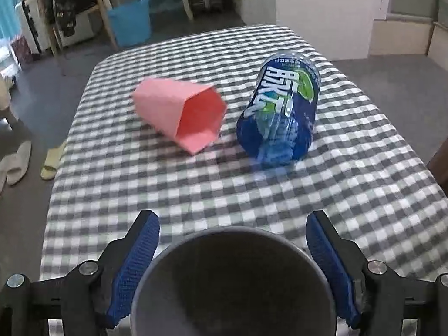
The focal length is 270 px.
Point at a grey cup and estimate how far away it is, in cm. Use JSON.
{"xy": [233, 318], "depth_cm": 9.2}
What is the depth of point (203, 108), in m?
0.261
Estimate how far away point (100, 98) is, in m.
0.373
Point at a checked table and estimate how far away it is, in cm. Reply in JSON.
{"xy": [351, 196], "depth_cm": 21.8}
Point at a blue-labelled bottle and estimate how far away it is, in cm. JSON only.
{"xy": [279, 109], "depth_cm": 21.1}
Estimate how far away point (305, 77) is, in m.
0.251
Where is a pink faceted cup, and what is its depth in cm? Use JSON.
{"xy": [181, 114], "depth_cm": 24.7}
